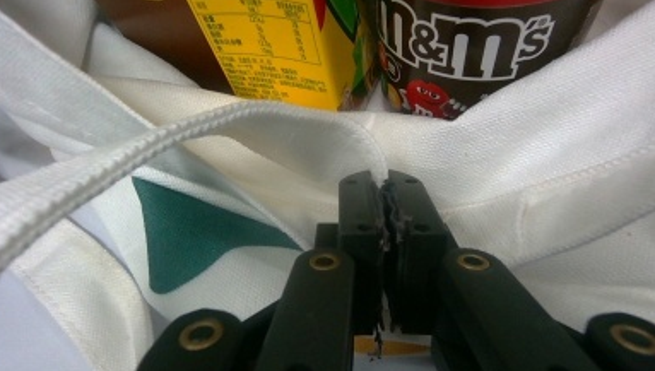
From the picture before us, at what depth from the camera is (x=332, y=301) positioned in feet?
0.198

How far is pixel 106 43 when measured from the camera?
153 millimetres

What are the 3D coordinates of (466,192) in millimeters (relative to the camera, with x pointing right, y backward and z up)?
(38, -100, -2)

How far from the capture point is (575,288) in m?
0.092

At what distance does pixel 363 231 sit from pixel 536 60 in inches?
2.38

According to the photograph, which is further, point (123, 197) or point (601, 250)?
point (123, 197)

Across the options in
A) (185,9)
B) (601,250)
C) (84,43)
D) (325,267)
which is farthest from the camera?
(84,43)

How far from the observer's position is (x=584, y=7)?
9.0cm

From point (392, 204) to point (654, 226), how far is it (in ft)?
0.228

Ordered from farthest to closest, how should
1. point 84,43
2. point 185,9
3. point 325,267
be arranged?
point 84,43 > point 185,9 > point 325,267

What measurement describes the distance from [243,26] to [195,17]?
0.74 inches

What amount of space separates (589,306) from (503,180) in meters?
0.037

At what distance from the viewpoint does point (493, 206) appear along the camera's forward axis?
9.8 centimetres

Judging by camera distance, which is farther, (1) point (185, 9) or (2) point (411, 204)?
(1) point (185, 9)

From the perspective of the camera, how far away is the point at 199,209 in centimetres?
10.7

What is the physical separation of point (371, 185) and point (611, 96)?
61 mm

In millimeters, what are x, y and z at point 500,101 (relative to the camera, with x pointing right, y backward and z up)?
(43, -90, 21)

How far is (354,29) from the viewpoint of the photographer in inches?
4.73

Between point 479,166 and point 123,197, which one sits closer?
point 479,166

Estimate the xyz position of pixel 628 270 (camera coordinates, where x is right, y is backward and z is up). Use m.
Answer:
(0.075, -0.090, -0.021)

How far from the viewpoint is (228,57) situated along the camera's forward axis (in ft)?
0.397

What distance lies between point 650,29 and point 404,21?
57 millimetres

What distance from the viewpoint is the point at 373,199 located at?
0.086 m
